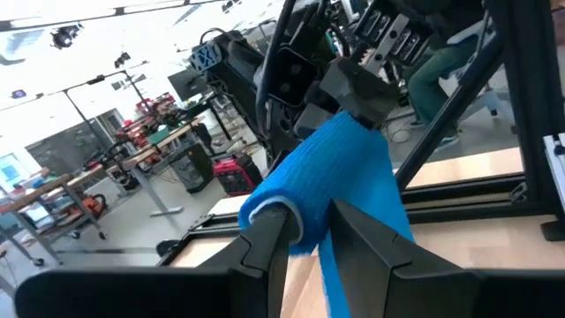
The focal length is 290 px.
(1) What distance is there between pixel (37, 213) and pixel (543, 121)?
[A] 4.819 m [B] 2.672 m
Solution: A
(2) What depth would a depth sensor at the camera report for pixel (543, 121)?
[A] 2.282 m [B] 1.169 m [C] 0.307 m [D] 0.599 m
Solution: C
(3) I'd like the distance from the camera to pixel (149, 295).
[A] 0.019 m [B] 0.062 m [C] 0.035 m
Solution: C
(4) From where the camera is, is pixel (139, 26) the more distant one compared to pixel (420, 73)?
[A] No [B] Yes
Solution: B
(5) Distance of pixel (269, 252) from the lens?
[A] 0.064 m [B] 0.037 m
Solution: A
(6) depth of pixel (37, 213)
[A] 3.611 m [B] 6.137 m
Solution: A
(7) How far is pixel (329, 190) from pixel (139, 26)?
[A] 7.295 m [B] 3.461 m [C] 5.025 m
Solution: C
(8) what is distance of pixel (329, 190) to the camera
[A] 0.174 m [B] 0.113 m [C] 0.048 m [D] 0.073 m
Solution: B
